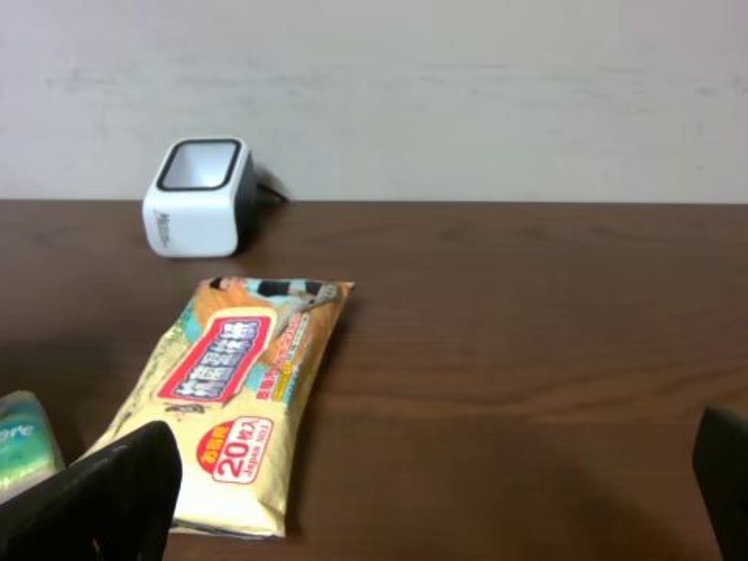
### How far in the gripper's pointing direction does the scanner at pixel [200, 194] lie beyond the fingertips? I need it in cm. Leave out the unit.
38.7

### how far the wet-wipe pack at pixel [237, 388] from gripper fingers
I need it in cm. Leave out the unit.
21.9

### Give me the side offset to the scanner at pixel [200, 194], measured from the fingertips. I need it in cm.
21.5 left

